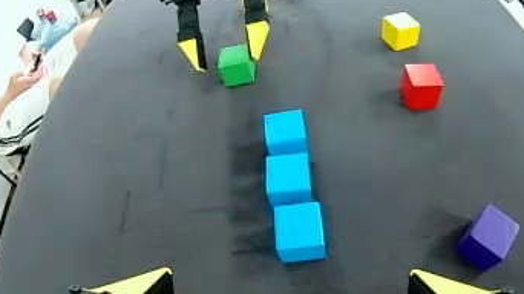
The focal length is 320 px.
If the picture were flipped upside down, would the yellow cube at (402, 31) be above the red cube at (422, 88)?
(A) yes
(B) no
Answer:
B
Suppose a sound pulse were emitted from the camera. Which would it hit later, the blue cube at (299, 235) or the yellow cube at (402, 31)?
(A) the yellow cube
(B) the blue cube
Answer:
A
Assuming identical actual sizes, which would cover fewer pixels: the blue cube at (299, 235) or the yellow cube at (402, 31)?
(A) the blue cube
(B) the yellow cube
Answer:
B
A pointer held at the blue cube at (299, 235) should indicate the yellow cube at (402, 31). Which way in the image does it aim horizontally, left or right?
(A) right
(B) left
Answer:
A
Which is nearer the right edge of the frame, the blue cube at (299, 235) or the yellow cube at (402, 31)?
(A) the yellow cube
(B) the blue cube
Answer:
A
Suppose the wrist-camera picture is spun 180 degrees. Of the red cube at (422, 88) or the blue cube at (299, 235), which ends up closer to the image's top?
(A) the red cube
(B) the blue cube
Answer:
B
